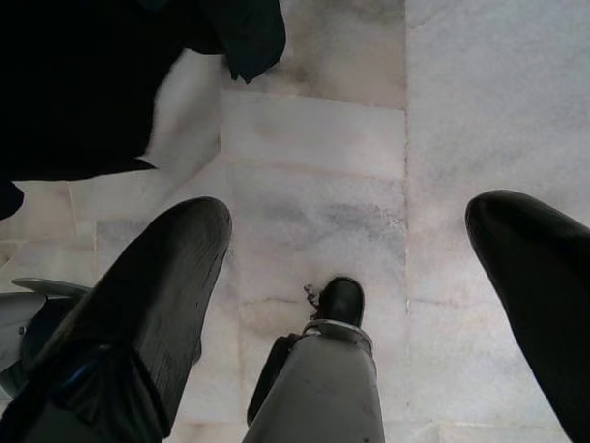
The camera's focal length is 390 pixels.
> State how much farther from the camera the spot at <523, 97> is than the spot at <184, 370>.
19.6 inches
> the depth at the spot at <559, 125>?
22.4 inches
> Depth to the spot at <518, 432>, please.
23.2 inches
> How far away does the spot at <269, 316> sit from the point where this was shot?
25.1 inches
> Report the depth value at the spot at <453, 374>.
23.6 inches
